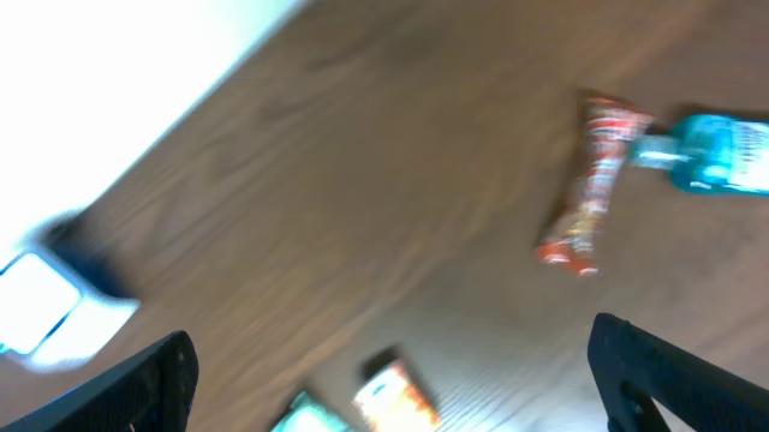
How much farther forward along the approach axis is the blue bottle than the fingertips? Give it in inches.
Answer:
Approximately 10.7 in
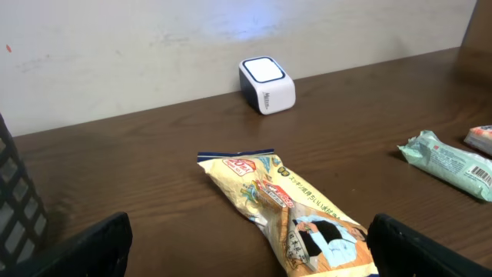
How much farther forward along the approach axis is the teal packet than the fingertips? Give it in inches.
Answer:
Approximately 7.4 in
